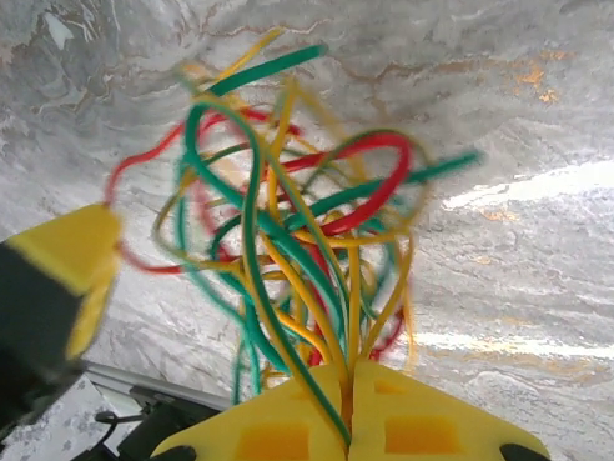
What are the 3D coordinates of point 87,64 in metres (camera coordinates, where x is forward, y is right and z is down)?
(0.258, -0.115, -0.087)

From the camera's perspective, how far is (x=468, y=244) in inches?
6.73

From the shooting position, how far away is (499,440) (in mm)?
63

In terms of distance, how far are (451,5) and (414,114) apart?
36mm

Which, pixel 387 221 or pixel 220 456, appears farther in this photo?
pixel 387 221

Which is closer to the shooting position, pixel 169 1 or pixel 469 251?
pixel 469 251

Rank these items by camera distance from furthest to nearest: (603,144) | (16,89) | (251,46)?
(16,89), (251,46), (603,144)

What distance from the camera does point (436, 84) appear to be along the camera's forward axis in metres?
0.143

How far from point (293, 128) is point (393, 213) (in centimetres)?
5.2

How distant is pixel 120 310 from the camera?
18.90 inches

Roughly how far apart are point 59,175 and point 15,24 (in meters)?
0.123

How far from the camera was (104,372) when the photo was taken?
0.699 meters

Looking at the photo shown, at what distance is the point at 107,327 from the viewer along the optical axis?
0.549m

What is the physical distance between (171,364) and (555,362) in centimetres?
38.3

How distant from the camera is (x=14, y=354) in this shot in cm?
19.4

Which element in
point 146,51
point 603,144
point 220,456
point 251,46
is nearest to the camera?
point 220,456

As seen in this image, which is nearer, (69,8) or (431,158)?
(431,158)

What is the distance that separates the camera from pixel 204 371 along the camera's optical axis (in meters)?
0.436

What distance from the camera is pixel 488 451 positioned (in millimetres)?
61

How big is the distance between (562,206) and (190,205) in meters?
0.196

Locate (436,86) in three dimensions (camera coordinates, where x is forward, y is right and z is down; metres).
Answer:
(0.143, 0.039, -0.044)

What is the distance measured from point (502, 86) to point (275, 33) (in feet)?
0.268

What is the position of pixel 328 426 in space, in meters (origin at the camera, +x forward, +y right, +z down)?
(0.069, 0.003, 0.027)
